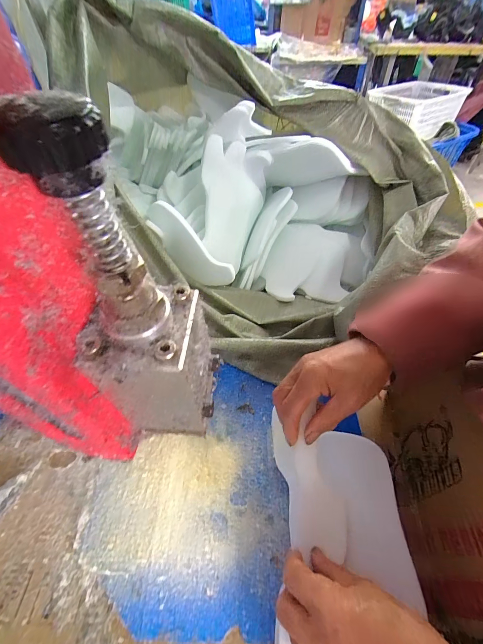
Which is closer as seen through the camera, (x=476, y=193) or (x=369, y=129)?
(x=369, y=129)

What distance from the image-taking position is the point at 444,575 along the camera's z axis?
0.318 m

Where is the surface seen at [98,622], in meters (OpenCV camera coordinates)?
(-0.137, 0.286, 0.282)

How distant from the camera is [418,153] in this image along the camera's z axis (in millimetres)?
515

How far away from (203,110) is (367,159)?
39.1 centimetres

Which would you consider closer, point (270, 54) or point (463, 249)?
point (463, 249)

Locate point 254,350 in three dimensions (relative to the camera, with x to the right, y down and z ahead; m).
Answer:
(0.018, 0.040, 0.411)

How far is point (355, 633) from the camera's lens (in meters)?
0.199

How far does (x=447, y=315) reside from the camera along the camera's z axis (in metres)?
0.341

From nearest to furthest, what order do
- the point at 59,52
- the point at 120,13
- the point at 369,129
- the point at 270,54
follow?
the point at 59,52
the point at 120,13
the point at 369,129
the point at 270,54

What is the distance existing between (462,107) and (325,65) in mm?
950

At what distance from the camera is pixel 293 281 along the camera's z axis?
1.837 ft

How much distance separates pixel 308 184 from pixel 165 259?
386mm

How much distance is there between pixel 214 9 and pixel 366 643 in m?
2.966

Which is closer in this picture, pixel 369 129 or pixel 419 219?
pixel 419 219

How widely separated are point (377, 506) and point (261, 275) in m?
0.426

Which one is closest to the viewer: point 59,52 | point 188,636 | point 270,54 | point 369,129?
point 188,636

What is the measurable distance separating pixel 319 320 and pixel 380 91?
1.976 meters

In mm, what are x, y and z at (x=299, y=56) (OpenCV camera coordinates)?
(392, -1801, 1994)

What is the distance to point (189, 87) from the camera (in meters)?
0.610

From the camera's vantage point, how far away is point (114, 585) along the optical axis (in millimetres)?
296

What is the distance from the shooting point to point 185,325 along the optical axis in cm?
10.2

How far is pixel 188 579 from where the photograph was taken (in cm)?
29.6
